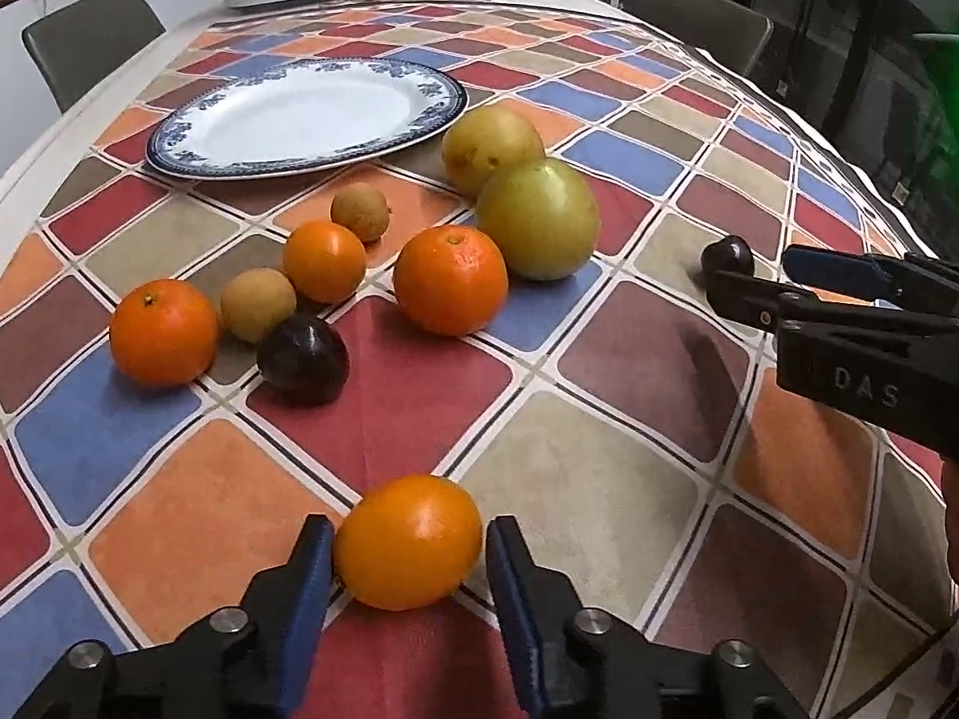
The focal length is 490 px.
Please compute the straight-line distance between the plate at (305, 115) and the orange at (408, 545). (in centimeters) Roughly is fine. Digits only.

31

From the camera, how far is the plate at (305, 115)? (in centimeters) Roughly is fine. Digits only.

29

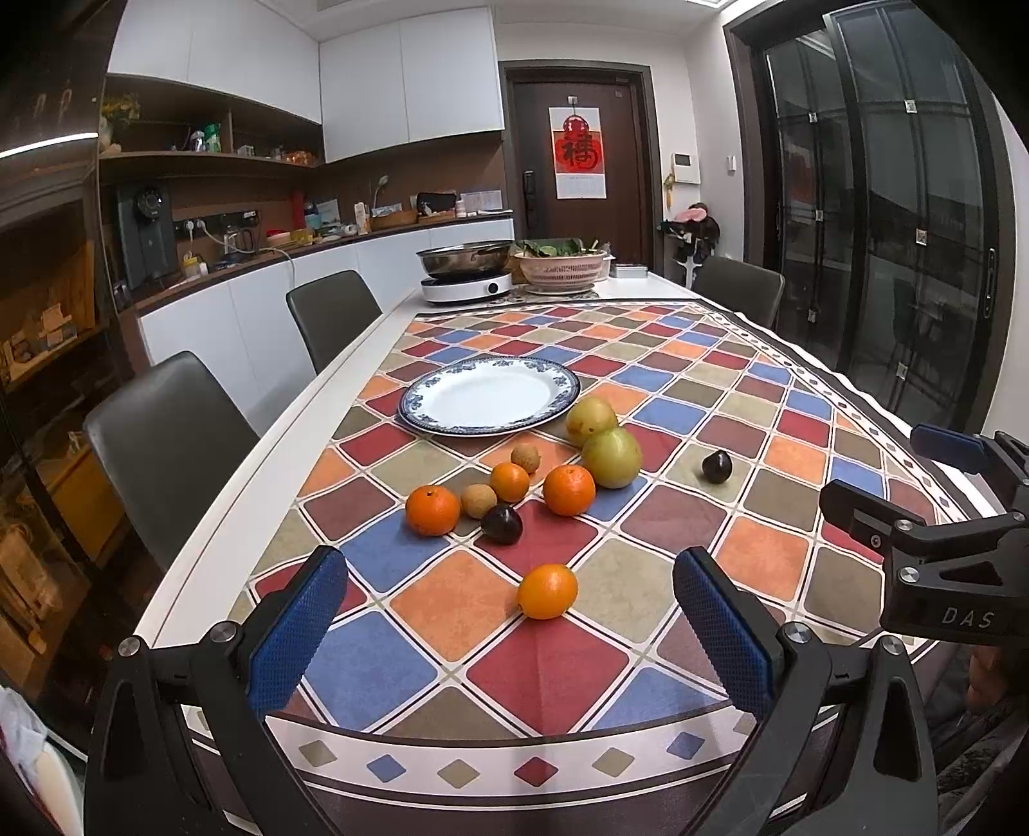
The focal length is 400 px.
Please compute the straight-line distance between the orange at (570, 489) and the plate at (480, 396). (in centimeters) Roughly is fine. Digits only.

24

From the camera, how far is the orange at (570, 489)? (in centimeters) Roughly is fine. Digits only.

29

